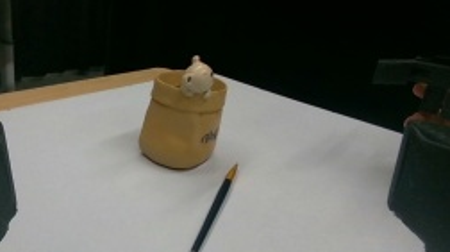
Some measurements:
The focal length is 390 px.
The real-world distance between the tan sack-shaped pot @ (181, 122) and the dark pencil @ (213, 210) is approximately 8.8cm.
Looking through the camera, the tan sack-shaped pot is about 35.6cm away.
The breadth of the tan sack-shaped pot is about 7.1cm.
